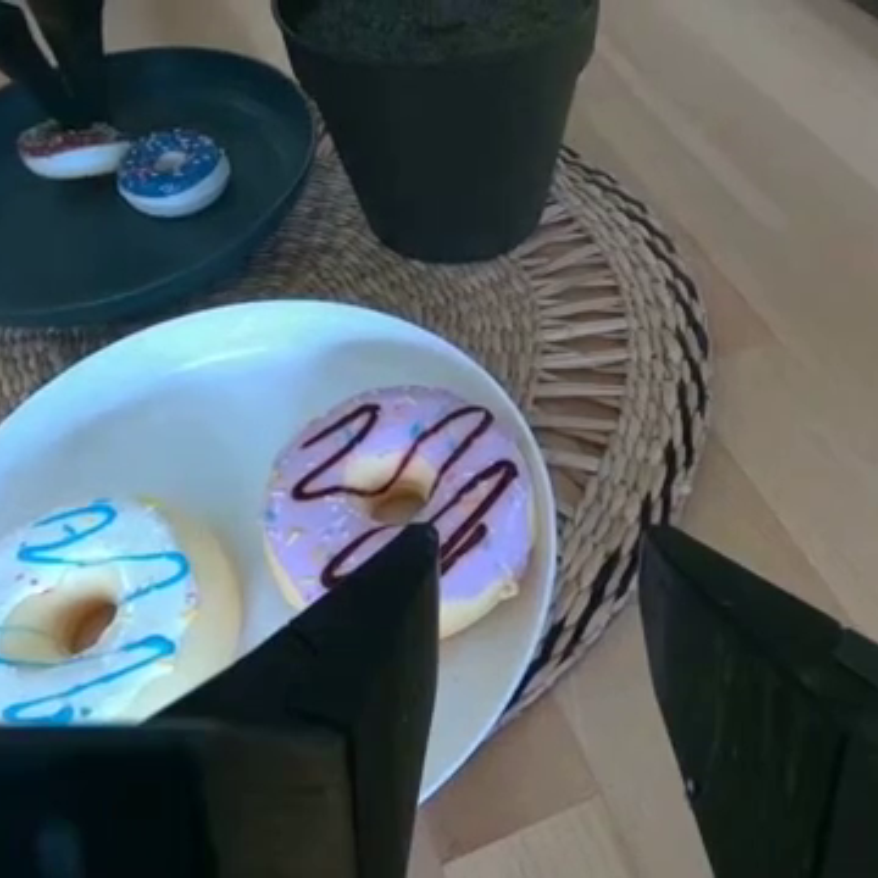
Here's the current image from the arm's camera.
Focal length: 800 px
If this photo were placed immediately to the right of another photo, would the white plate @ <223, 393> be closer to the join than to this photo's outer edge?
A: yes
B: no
A: yes
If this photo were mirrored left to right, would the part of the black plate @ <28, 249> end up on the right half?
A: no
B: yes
B: yes
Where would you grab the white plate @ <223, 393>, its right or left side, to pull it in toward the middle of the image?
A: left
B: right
B: right
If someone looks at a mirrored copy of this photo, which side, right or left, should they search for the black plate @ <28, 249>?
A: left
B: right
B: right
